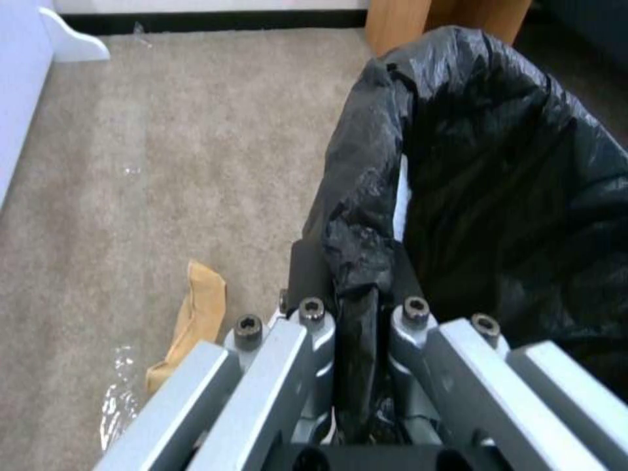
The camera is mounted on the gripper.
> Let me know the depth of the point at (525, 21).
1.263 m
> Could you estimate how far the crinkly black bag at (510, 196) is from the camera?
0.195 m
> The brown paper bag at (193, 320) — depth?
0.525 m
